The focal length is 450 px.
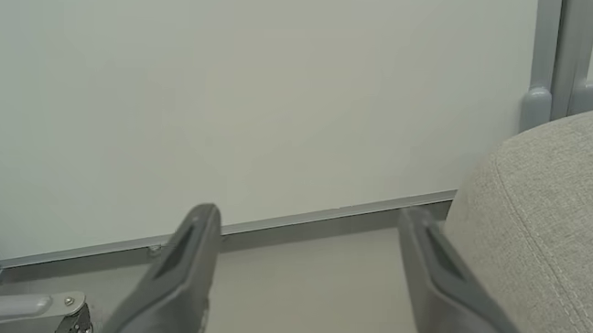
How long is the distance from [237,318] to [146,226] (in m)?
0.226

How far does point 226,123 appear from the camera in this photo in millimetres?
659

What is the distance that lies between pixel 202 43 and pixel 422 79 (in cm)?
30.0

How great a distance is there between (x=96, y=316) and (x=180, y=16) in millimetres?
521

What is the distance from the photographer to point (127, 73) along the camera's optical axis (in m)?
0.615

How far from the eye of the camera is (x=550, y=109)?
0.643 metres

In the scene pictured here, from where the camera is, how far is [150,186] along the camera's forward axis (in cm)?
72.1

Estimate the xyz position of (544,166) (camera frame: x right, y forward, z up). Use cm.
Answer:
(18.5, 33.6, 0.0)

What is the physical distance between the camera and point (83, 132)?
664mm

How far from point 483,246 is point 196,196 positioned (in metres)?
0.496

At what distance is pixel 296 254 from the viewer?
781mm

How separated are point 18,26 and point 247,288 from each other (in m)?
0.503

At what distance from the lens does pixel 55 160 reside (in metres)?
0.691

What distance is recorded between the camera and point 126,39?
23.19 inches

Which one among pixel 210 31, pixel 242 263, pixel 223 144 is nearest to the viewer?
pixel 210 31

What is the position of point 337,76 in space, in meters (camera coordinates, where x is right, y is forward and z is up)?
(0.056, 0.620, 0.122)

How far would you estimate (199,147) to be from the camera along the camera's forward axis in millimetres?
682

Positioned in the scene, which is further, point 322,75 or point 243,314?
point 243,314

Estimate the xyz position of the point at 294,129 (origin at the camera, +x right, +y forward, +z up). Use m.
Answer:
(-0.003, 0.665, 0.054)

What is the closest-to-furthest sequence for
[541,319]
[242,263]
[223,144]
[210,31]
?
[541,319]
[210,31]
[223,144]
[242,263]

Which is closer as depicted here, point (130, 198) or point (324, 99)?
point (324, 99)

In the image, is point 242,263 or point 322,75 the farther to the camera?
point 242,263

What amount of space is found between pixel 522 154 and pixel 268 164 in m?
0.404
